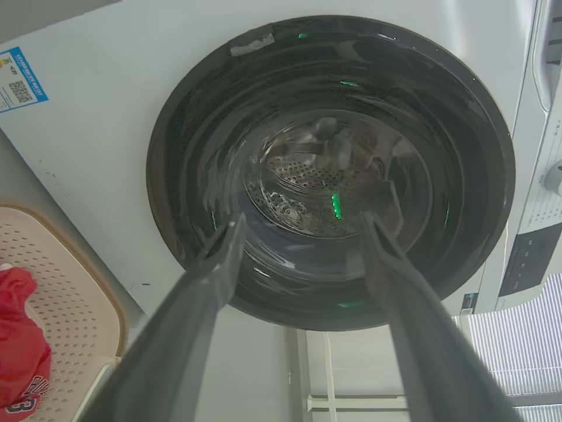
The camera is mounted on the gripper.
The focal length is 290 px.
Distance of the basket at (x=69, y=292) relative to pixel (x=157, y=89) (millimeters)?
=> 332 millimetres
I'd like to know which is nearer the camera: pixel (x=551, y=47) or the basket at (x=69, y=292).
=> pixel (x=551, y=47)
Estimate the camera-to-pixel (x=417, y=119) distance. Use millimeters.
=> 318 millimetres
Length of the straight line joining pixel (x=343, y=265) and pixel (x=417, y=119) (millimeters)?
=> 285 millimetres
